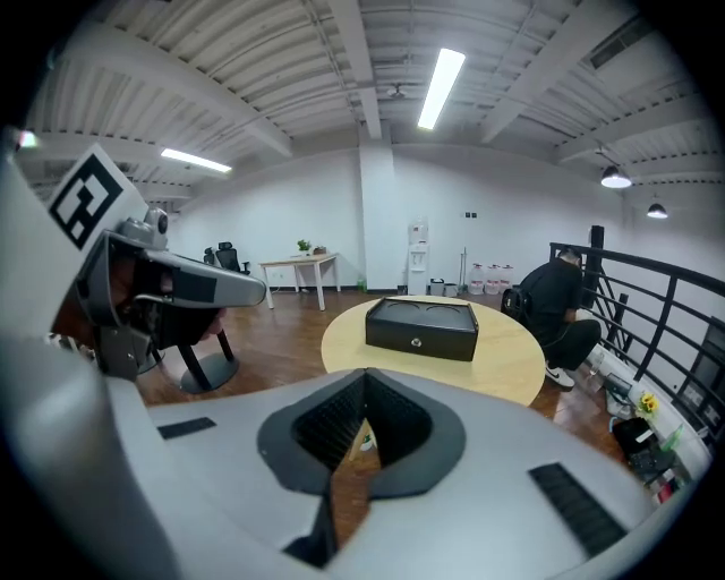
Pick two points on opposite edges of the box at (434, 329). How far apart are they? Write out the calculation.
Physical size ≈ 23.0 cm
Edges: (366, 325), (477, 333)
Apparent size = √((477 - 366)² + (333 - 325)²) = 111 px
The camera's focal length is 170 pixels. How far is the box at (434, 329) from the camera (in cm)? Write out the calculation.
Depth = focal length × physical size / apparent size = 170 × 23.0 / 111 = 35.2 cm
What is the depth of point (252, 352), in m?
1.452
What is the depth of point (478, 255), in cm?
263.3
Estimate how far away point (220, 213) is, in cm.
323.3
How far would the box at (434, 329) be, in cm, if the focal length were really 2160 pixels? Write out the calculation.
Depth = focal length × physical size / apparent size = 2160 × 23.0 / 111 = 447.6 cm
